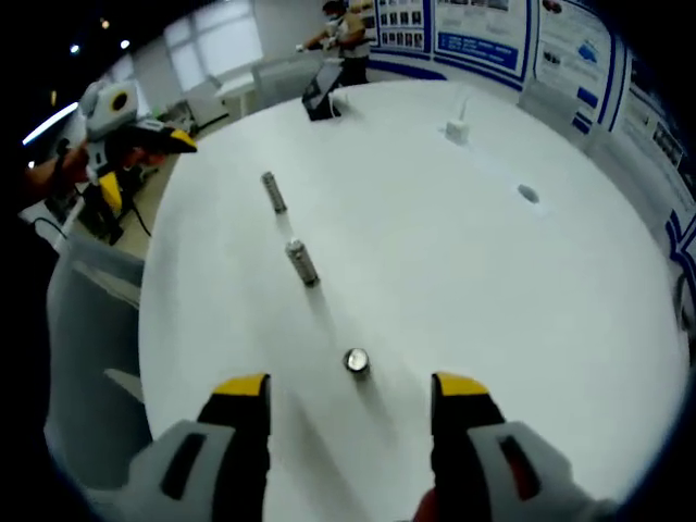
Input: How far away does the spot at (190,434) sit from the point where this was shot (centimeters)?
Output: 4.6
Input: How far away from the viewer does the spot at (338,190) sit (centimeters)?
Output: 28.3
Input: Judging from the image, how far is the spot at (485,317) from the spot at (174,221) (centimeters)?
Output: 46.6
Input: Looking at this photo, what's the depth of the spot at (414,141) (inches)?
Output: 13.5
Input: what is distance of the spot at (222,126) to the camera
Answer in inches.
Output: 108.4
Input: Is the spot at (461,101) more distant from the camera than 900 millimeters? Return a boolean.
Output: false
